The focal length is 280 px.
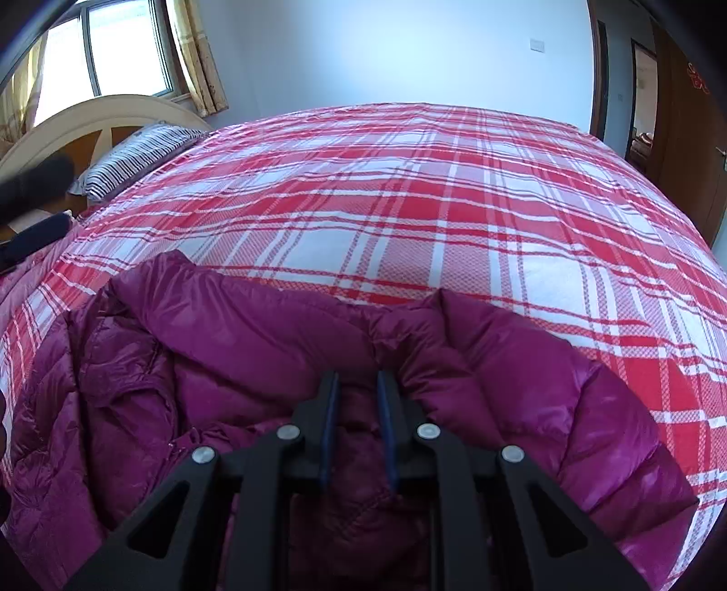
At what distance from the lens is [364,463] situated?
0.093 m

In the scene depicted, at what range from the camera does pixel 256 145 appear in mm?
525

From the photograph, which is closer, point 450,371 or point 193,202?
point 450,371

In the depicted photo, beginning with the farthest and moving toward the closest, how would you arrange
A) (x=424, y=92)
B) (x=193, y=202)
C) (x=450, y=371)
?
(x=424, y=92) > (x=193, y=202) > (x=450, y=371)

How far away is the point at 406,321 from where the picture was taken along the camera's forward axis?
0.123 metres

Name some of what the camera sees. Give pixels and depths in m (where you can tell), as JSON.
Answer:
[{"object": "bed", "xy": [409, 218], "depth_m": 0.205}, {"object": "window", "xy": [123, 50]}, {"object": "striped pillow", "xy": [136, 155]}, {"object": "purple puffer jacket", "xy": [255, 337], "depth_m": 0.127}, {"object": "headboard", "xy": [91, 118]}]

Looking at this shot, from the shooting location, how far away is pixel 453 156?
0.308 m

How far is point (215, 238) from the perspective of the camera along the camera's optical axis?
0.242 metres

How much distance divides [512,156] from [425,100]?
1.581 metres

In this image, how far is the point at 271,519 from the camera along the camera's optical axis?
4.4 cm

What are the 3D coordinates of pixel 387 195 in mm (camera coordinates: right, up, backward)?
(29, 104, -235)

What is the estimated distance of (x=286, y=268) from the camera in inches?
7.30

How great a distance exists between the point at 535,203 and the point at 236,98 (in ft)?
7.543

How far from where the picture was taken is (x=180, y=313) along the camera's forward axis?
5.39 inches

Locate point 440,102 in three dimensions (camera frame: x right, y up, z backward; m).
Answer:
(0.548, 1.341, -1.368)

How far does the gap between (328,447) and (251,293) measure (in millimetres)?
94

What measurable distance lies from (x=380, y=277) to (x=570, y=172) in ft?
1.208

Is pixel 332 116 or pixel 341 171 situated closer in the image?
pixel 341 171
